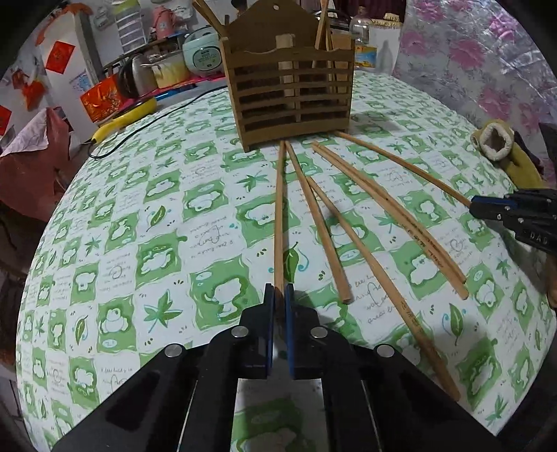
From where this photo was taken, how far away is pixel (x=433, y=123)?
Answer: I'd say 28.6 cm.
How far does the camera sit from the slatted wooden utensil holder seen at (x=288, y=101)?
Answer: Around 20.0 cm.
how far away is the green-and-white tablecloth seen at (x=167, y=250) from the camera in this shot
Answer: Estimated at 15.3 cm.
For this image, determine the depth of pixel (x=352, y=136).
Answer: Estimated at 24.7 cm.
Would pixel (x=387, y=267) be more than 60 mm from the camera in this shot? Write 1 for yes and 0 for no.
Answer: 1
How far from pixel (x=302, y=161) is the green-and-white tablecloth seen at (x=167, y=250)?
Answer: Roughly 15.6 cm in a straight line.
